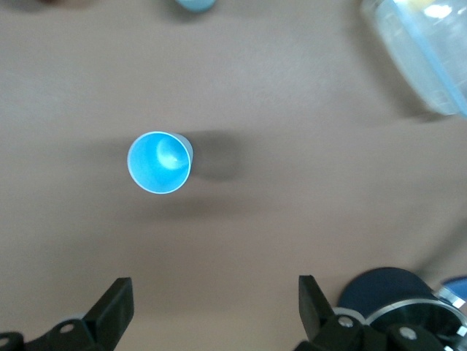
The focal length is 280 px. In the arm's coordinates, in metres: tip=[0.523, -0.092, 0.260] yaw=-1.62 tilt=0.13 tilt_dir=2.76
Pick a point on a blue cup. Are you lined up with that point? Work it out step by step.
Blue cup: at (159, 160)
Spot straight below the gripper: (233, 173)
Error right in the picture ≈ -0.112 m
Error up in the picture ≈ 0.020 m
Picture right, in the arm's axes = (cos(yaw), sin(yaw)) = (cos(-1.62), sin(-1.62)) = (-0.049, -0.999)
Picture up, in the arm's axes = (-sin(yaw), cos(yaw)) = (0.999, -0.049)
Move = error right × picture right + error up × picture up = -0.112 × (-0.049, -0.999) + 0.020 × (0.999, -0.049) = (0.025, 0.111) m
New position = tip + move = (0.523, -0.092) + (0.025, 0.111) = (0.548, 0.019) m
Distance to move = √(0.025² + 0.111²) = 0.114 m
Lined up (within 0.02 m)? 0.114 ≥ 0.02, so no
